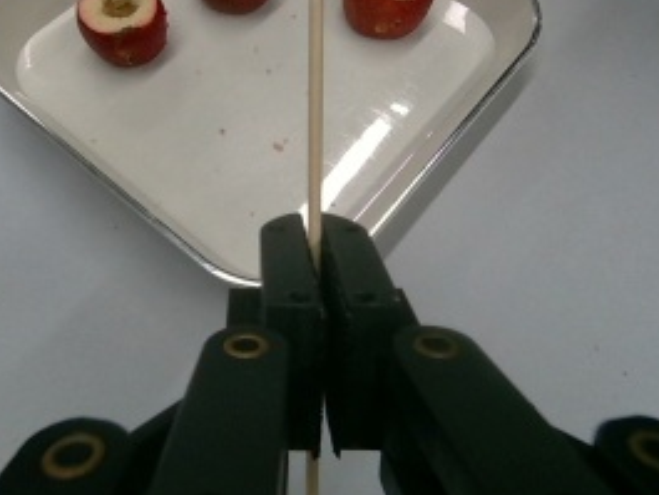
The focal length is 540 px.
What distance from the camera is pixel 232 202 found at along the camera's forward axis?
0.538 ft

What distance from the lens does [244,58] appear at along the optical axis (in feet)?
0.610

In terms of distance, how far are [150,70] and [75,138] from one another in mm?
36

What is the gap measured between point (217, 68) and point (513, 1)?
10.6cm

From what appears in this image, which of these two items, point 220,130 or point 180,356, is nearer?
point 180,356

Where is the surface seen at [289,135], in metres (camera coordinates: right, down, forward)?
(-0.013, -0.037, 0.176)

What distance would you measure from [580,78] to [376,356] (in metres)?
0.167

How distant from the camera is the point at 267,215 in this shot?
164mm

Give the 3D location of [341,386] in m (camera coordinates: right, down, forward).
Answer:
(0.001, 0.020, 0.079)

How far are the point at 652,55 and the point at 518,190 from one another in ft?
0.267

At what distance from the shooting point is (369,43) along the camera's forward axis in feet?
0.640

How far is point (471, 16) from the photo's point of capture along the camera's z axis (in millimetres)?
205

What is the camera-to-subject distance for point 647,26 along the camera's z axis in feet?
0.706

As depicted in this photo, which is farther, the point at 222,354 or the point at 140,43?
the point at 140,43

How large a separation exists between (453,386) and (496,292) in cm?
10.7

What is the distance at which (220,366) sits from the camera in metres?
0.066

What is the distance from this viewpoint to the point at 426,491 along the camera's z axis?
0.224 feet

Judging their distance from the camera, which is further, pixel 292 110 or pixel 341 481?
pixel 292 110

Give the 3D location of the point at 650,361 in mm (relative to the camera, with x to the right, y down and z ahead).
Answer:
(88, 31, 164)

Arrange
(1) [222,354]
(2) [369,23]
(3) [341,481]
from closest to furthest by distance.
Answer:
(1) [222,354]
(3) [341,481]
(2) [369,23]

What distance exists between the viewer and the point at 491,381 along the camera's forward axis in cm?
6.6

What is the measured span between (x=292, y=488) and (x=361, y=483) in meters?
0.018

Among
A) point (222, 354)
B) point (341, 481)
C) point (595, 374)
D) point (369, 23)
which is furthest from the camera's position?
point (369, 23)
